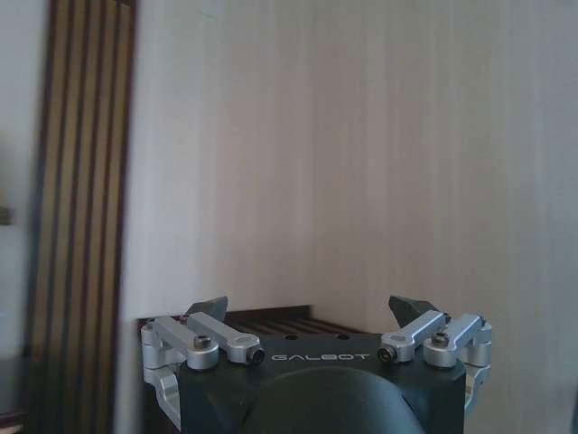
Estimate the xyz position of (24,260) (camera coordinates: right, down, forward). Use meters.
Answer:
(-0.277, 0.041, 0.368)

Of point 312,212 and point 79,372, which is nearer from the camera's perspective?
point 79,372

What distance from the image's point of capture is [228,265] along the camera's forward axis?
0.405 meters

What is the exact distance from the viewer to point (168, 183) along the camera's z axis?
38.6cm

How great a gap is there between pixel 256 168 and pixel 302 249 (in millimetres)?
113

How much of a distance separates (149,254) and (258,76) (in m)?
0.251

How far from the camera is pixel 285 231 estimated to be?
1.443 feet

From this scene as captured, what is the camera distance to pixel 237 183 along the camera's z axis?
1.377ft

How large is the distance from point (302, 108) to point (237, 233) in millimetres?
186

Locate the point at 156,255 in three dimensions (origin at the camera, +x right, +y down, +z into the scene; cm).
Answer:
(-14.0, 3.6, 37.4)

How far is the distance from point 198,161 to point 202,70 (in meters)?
0.108

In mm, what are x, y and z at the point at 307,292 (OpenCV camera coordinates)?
(21, 88, 441)

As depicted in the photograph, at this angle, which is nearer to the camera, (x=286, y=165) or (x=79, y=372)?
(x=79, y=372)

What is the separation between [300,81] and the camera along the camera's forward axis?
465mm

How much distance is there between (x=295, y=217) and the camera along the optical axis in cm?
44.7

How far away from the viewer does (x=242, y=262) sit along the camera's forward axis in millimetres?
413

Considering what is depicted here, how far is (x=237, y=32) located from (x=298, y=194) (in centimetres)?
21.3

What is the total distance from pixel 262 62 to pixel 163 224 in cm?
23.5

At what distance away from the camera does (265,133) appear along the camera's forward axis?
1.448 ft

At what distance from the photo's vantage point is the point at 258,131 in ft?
1.436
